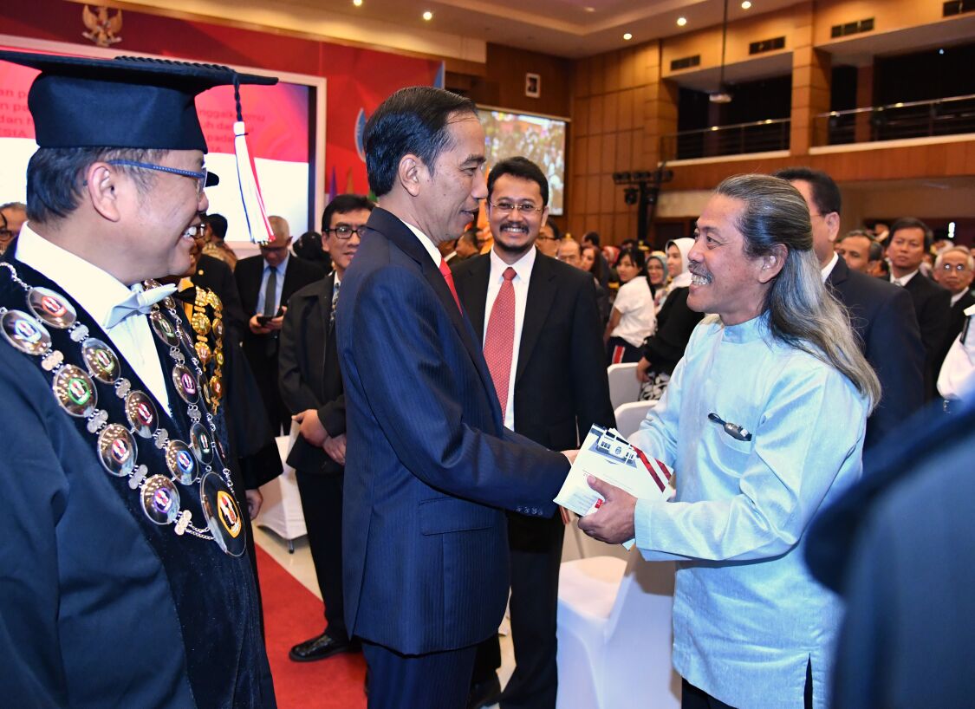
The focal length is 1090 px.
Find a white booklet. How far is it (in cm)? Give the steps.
Location: (613, 471)
Edges: (566, 479), (669, 468)
Span in the image = √((669 - 566)² + (479 - 468)²) = 104 px
Physical span ≈ 19.8 cm
Depth = focal length × physical span / span in the image = 1090 × 19.8 / 104 = 207.5 cm
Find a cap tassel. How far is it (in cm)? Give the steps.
Location: (250, 182)
Edges: (234, 81), (262, 243)
Span in the image = √((262 - 234)² + (243 - 81)²) = 164 px
Physical span ≈ 28.8 cm
Depth = focal length × physical span / span in the image = 1090 × 28.8 / 164 = 191.4 cm
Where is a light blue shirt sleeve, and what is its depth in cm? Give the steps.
Location: (753, 469)
Edges: (646, 557), (833, 370)
Span in the image = √((833 - 646)² + (557 - 370)²) = 264 px
Physical span ≈ 45.8 cm
Depth = focal length × physical span / span in the image = 1090 × 45.8 / 264 = 189.1 cm
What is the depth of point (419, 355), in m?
1.855
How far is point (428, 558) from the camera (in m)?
1.907
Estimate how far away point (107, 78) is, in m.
1.566
